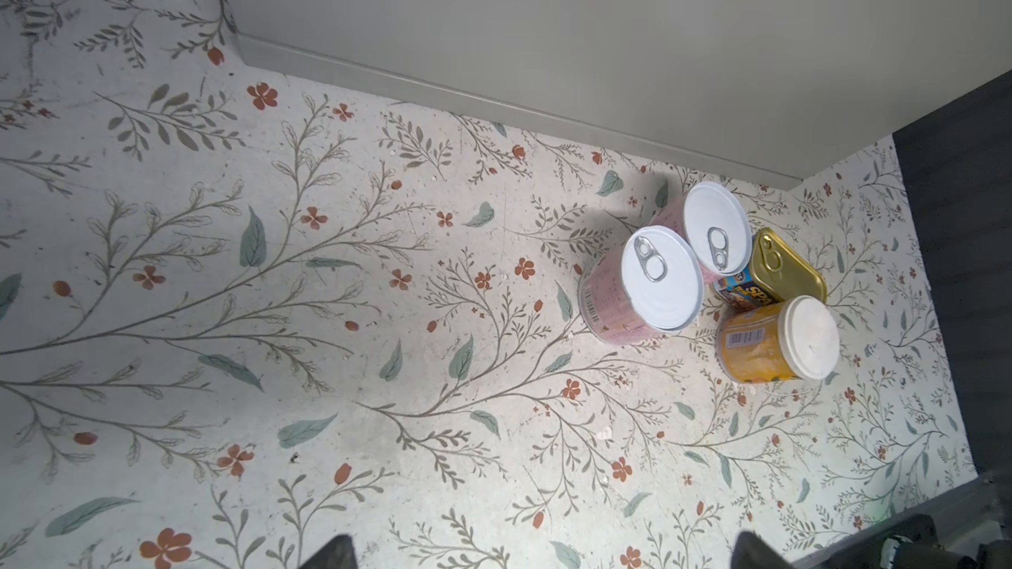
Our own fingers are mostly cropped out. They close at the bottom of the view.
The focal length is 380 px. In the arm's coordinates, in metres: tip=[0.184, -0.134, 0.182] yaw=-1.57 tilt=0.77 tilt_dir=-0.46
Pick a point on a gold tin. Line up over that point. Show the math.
Gold tin: at (776, 278)
Spot straight below the gripper: (432, 477)
Offset right in the picture ~ 0.289 m
Offset up in the picture ~ 0.153 m
Picture right, in the arm's axes = (cos(yaw), sin(yaw)) = (cos(-1.57), sin(-1.57)) = (0.001, -1.000)
Picture up, in the arm's axes = (-sin(yaw), cos(yaw)) = (1.000, 0.001)
Move = offset right * picture right + offset up * picture up = 0.289 * (0.001, -1.000) + 0.153 * (1.000, 0.001) = (0.153, -0.289) m
New position = tip + move = (0.184, -0.134) + (0.153, -0.289) = (0.337, -0.423) m
Distance to move = sqrt(0.153**2 + (-0.289)**2) = 0.327 m
Lined up already (within 0.02 m)? 0.327 >= 0.02, so no
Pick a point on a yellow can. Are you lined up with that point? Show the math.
Yellow can: at (776, 341)
Spot straight below the gripper: (432, 477)
Offset right in the picture ~ 0.261 m
Offset up in the picture ~ 0.093 m
Picture right, in the arm's axes = (cos(yaw), sin(yaw)) = (cos(-1.57), sin(-1.57)) = (0.001, -1.000)
Picture up, in the arm's axes = (-sin(yaw), cos(yaw)) = (1.000, 0.001)
Move = offset right * picture right + offset up * picture up = 0.261 * (0.001, -1.000) + 0.093 * (1.000, 0.001) = (0.093, -0.261) m
New position = tip + move = (0.184, -0.134) + (0.093, -0.261) = (0.277, -0.395) m
Distance to move = sqrt(0.093**2 + (-0.261)**2) = 0.277 m
Lined up (within 0.02 m)? 0.277 >= 0.02, so no
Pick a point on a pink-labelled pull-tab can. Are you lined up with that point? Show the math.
Pink-labelled pull-tab can: at (640, 289)
Spot straight below the gripper: (432, 477)
Offset right in the picture ~ 0.127 m
Offset up in the picture ~ 0.117 m
Picture right, in the arm's axes = (cos(yaw), sin(yaw)) = (cos(-1.57), sin(-1.57)) = (0.001, -1.000)
Picture up, in the arm's axes = (-sin(yaw), cos(yaw)) = (1.000, 0.001)
Move = offset right * picture right + offset up * picture up = 0.127 * (0.001, -1.000) + 0.117 * (1.000, 0.001) = (0.117, -0.127) m
New position = tip + move = (0.184, -0.134) + (0.117, -0.127) = (0.301, -0.261) m
Distance to move = sqrt(0.117**2 + (-0.127)**2) = 0.173 m
Lined up (within 0.02 m)? 0.173 >= 0.02, so no
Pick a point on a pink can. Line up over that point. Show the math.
Pink can: at (708, 219)
Spot straight below the gripper: (432, 477)
Offset right in the picture ~ 0.197 m
Offset up in the picture ~ 0.181 m
Picture right, in the arm's axes = (cos(yaw), sin(yaw)) = (cos(-1.57), sin(-1.57)) = (0.001, -1.000)
Picture up, in the arm's axes = (-sin(yaw), cos(yaw)) = (1.000, 0.001)
Move = offset right * picture right + offset up * picture up = 0.197 * (0.001, -1.000) + 0.181 * (1.000, 0.001) = (0.181, -0.197) m
New position = tip + move = (0.184, -0.134) + (0.181, -0.197) = (0.365, -0.331) m
Distance to move = sqrt(0.181**2 + (-0.197)**2) = 0.268 m
Lined up already (within 0.02 m)? 0.268 >= 0.02, so no
